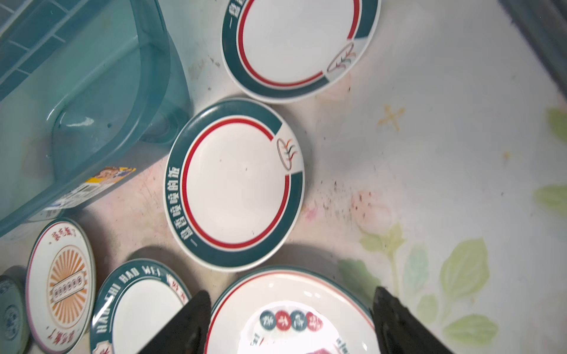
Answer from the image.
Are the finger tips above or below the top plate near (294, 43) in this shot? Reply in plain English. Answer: The finger tips appear below the top plate near (294, 43) in the shot.
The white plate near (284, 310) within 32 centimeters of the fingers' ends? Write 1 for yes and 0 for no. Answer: 1
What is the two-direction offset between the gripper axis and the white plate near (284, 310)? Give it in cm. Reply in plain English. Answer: To center the white plate near (284, 310) on the tool axis, the gripper moves 0.2 centimeters to the left and 11.9 centimeters down.
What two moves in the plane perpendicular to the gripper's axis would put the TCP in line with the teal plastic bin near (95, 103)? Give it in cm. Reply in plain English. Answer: To line the gripper up with the teal plastic bin near (95, 103) in its own frame, it should move 32.7 centimeters to the left and 4.9 centimeters up.
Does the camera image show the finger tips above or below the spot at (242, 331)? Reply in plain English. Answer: The finger tips appear above the spot at (242, 331) in the camera image.
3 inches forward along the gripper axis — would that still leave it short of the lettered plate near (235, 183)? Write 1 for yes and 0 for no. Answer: 1
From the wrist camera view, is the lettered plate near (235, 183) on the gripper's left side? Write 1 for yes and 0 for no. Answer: 1
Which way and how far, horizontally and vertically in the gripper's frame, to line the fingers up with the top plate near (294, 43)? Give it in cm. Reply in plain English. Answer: To center the top plate near (294, 43) on the tool axis, the gripper moves 0.9 centimeters to the right and 12.1 centimeters up.
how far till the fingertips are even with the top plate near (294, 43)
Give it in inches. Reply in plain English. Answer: The gripper's remaining advance to be level with the top plate near (294, 43) is 8.8 inches.
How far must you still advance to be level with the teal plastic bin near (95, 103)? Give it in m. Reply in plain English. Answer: Ignoring sideways offset, the teal plastic bin near (95, 103) is ahead of the fingertips along the tool axis by 0.294 meters.
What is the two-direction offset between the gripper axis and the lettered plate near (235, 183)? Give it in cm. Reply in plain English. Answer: The alignment correction needed for the lettered plate near (235, 183) in the gripper's frame is 6.4 centimeters to the left and 2.4 centimeters down.
